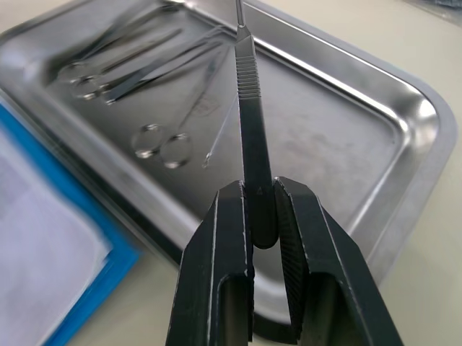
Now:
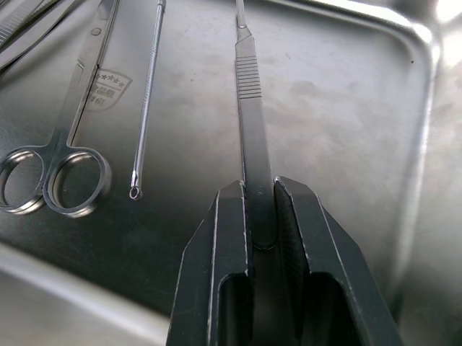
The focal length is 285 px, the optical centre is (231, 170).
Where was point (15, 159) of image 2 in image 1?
[148, 128]
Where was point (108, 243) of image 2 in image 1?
[187, 182]
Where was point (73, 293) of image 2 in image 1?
[163, 199]
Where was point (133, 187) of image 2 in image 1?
[205, 161]
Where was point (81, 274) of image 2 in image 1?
[169, 192]
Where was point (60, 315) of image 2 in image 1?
[155, 206]
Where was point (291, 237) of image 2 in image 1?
on the gripper
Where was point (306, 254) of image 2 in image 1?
on the gripper
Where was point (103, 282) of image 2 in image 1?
[179, 199]
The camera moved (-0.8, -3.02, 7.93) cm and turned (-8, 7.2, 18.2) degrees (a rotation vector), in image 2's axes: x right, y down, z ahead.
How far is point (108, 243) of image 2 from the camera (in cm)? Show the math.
In image 1: (187, 182)
Lens distortion: small
Without the rotation = (187, 182) rotated by (8, -7.2, -18.2) degrees = (150, 162)
Disparity in y = 162 - 243 = -81 px
Pixels from centre = 162 - 170 = -8 px
Depth = (focal length · move down - pixels from centre · move ahead) / disparity = (285 · (-3.02) - (-8) · 7.93) / (-81) = (-860.7 - (-63.44)) / (-81) = -797.26 / (-81) = 9.8 cm
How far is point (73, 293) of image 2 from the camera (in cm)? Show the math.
In image 1: (163, 199)
Lens distortion: small
Without the rotation = (163, 199) rotated by (8, -7.2, -18.2) degrees = (132, 186)
Disparity in y = 186 - 293 = -107 px
Pixels from centre = 186 - 170 = 16 px
Depth = (focal length · move down - pixels from centre · move ahead) / disparity = (285 · (-3.02) - 16 · 7.93) / (-107) = (-860.7 - 126.88) / (-107) = -987.58 / (-107) = 9.2 cm
